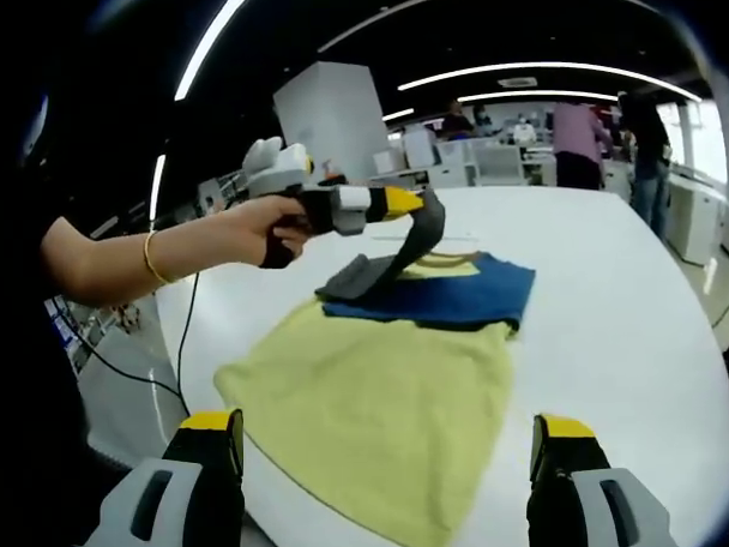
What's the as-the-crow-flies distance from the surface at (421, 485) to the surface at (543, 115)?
6.725 meters or so.
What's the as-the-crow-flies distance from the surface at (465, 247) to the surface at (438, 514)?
0.452 meters or so.
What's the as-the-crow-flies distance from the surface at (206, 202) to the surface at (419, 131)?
4.501 meters or so.
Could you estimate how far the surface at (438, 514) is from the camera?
About 0.108 meters from the camera.
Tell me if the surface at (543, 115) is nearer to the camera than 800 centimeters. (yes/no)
yes
